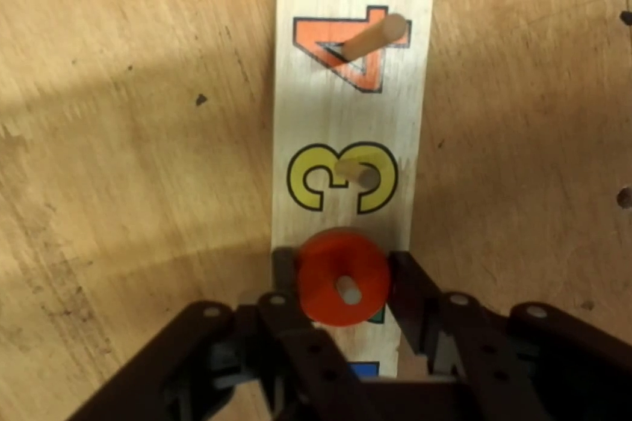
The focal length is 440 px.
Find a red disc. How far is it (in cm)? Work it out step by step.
Location: (342, 252)
Opposite edges: (343, 228), (343, 326)
Span in the image = 326 - 228 = 98 px
True span ≈ 3.7 cm
Distance = focal length * true span / span in the image = 440 * 3.7 / 98 = 16.6 cm
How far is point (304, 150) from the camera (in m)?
0.168
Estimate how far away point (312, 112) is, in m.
0.165
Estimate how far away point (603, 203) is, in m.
0.183
